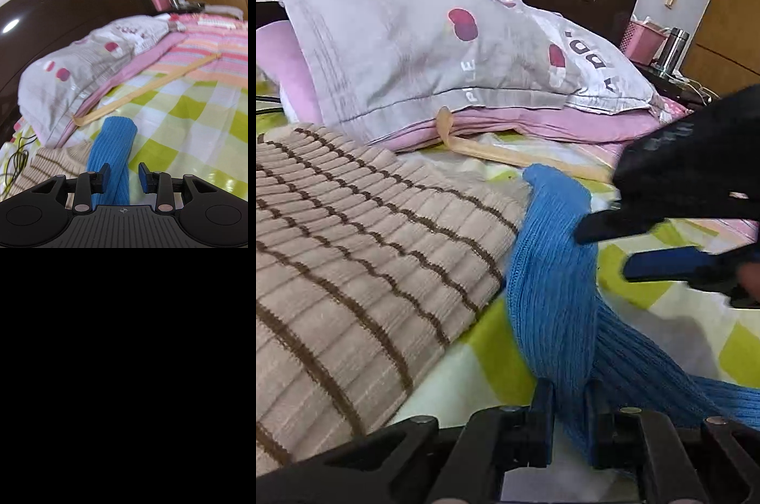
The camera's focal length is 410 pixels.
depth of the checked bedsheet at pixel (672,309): 24 cm
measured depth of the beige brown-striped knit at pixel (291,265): 13 cm
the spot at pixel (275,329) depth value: 11 cm
